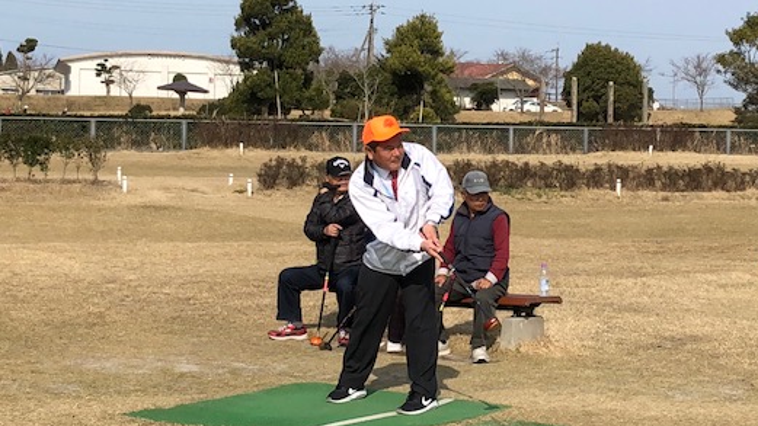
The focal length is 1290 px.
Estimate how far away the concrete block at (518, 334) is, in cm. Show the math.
Opposite edges: (500, 332), (544, 332)
True size ≈ 36.2 cm
Apparent size = 544 − 500 = 44 px
Distance from the camera = focal length × true size / apparent size = 1290 × 36.2 / 44 = 1061.3 cm
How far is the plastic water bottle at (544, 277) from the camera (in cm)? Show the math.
Opposite edges: (544, 262), (544, 296)
True size ≈ 29.9 cm
Apparent size = 296 − 262 = 34 px
Distance from the camera = focal length × true size / apparent size = 1290 × 29.9 / 34 = 1134.4 cm
